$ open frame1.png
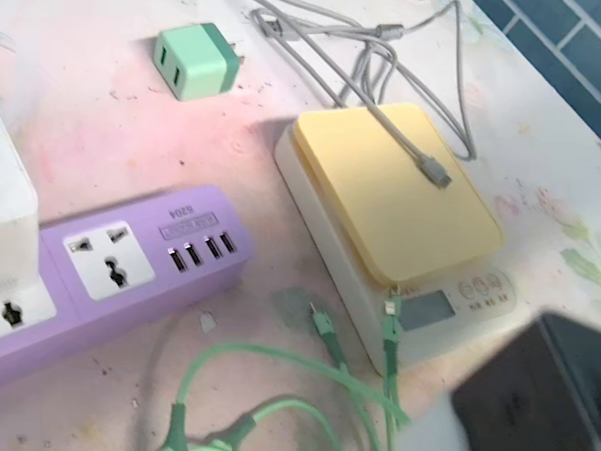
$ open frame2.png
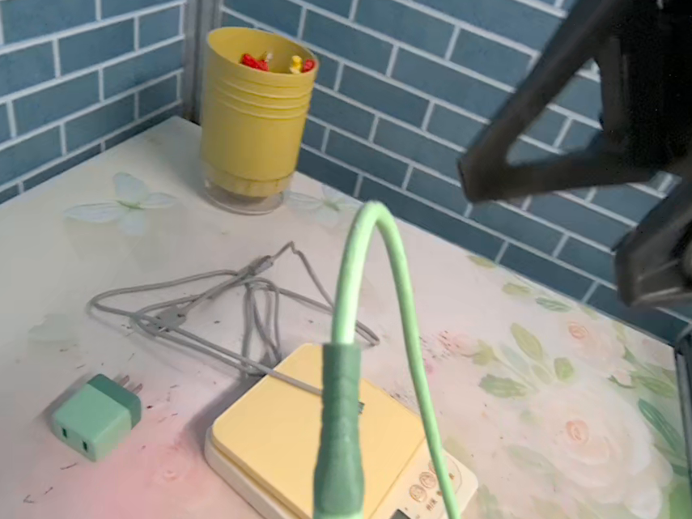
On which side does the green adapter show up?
left
